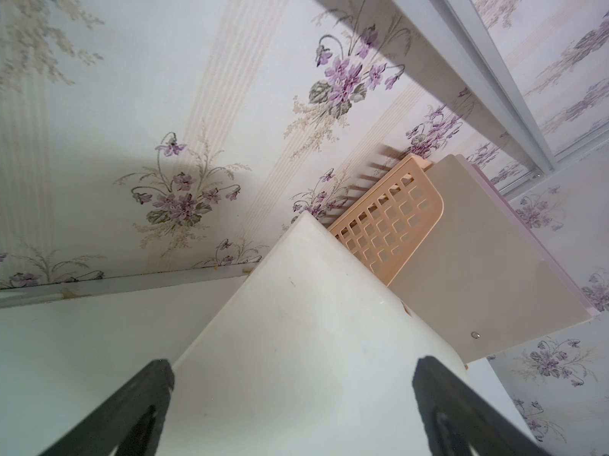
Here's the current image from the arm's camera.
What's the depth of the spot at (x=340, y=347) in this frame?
0.180 m
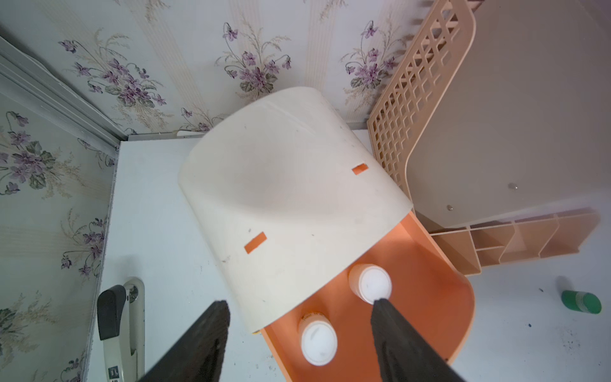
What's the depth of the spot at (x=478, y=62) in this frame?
0.276 m
